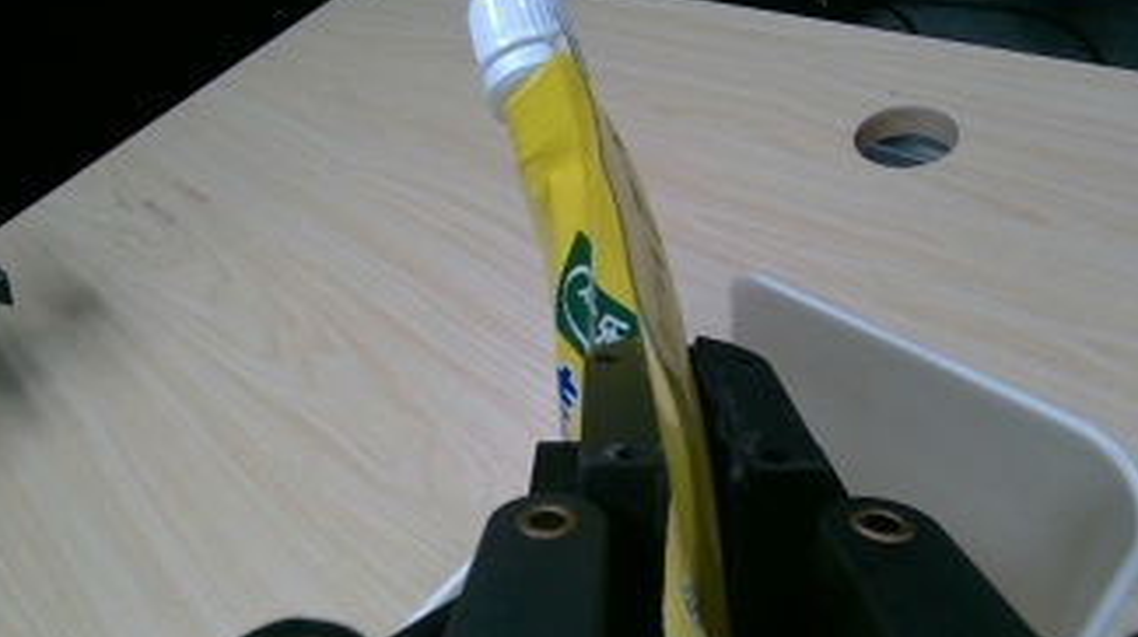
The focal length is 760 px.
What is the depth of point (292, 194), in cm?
49.7
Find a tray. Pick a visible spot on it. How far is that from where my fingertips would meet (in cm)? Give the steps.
Where the fingertips would meet: at (653, 401), depth ~ 11.2 cm
Tray: at (978, 449), depth ~ 19.7 cm
Forward = object depth - fingertip depth = 19.7 - 11.2 = 8.5 cm
Right of the fingertips ~ 9.2 cm
Down from the fingertips ~ 1.9 cm
Distance = sqrt(forward**2 + right**2 + down**2) = sqrt(8.5**2 + 9.2**2 + 1.9**2) = 12.7 cm
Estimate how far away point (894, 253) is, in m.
0.33
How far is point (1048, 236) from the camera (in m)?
0.32
